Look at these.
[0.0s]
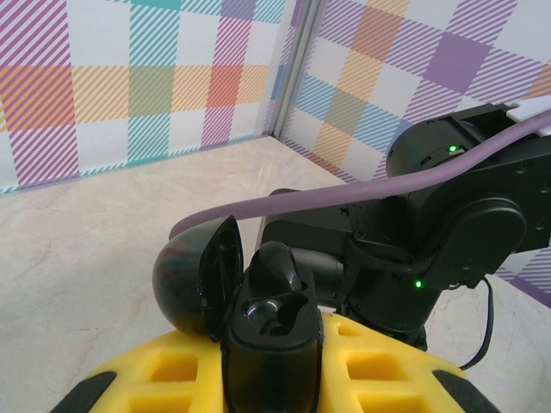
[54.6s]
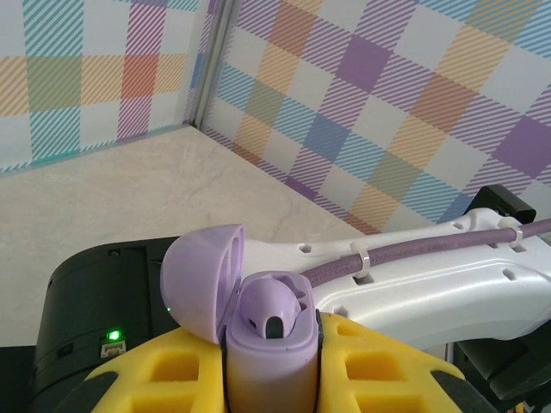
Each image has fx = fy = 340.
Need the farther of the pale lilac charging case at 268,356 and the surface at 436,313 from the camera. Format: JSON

{"answer": "surface at 436,313"}

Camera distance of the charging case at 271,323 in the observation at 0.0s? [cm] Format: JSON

{"answer_cm": 7.2}

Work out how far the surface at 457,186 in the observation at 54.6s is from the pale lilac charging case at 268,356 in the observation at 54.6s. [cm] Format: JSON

{"answer_cm": 74.7}

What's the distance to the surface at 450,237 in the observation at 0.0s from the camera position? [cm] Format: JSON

{"answer_cm": 16.1}

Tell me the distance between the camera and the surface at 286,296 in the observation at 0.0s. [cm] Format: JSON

{"answer_cm": 7.6}

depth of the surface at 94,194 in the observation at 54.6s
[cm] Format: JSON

{"answer_cm": 54.7}

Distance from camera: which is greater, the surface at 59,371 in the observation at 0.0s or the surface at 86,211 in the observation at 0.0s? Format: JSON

{"answer": "surface at 86,211 in the observation at 0.0s"}

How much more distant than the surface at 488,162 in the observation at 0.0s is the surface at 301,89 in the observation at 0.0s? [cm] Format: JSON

{"answer_cm": 71.1}

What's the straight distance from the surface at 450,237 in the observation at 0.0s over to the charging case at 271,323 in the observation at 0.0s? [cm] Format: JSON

{"answer_cm": 12.4}

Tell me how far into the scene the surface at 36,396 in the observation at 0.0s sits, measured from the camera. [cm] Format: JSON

{"answer_cm": 28.7}

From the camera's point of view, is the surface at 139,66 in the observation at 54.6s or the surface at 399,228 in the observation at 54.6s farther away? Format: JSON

{"answer": "surface at 399,228 in the observation at 54.6s"}

